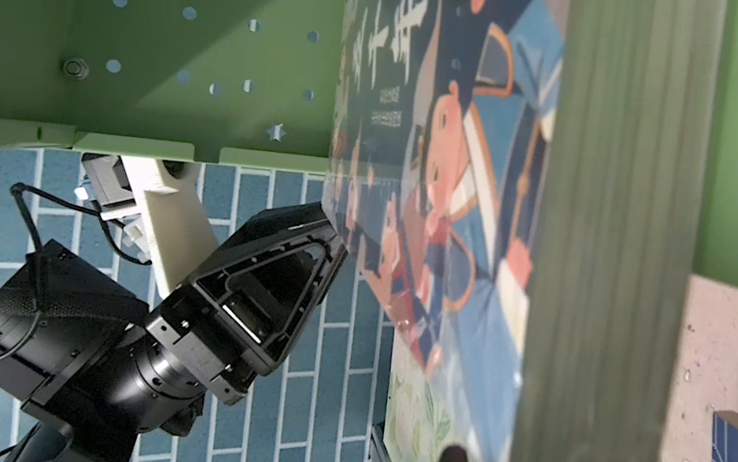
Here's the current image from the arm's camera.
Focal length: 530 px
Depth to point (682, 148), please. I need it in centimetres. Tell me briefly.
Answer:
Close to 6.6 centimeters.
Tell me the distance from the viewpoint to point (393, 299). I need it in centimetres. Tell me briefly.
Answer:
13.4 centimeters.
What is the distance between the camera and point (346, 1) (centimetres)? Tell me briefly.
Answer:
Approximately 27.2 centimeters.
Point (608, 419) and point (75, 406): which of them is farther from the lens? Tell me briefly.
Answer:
Point (75, 406), I'd say.
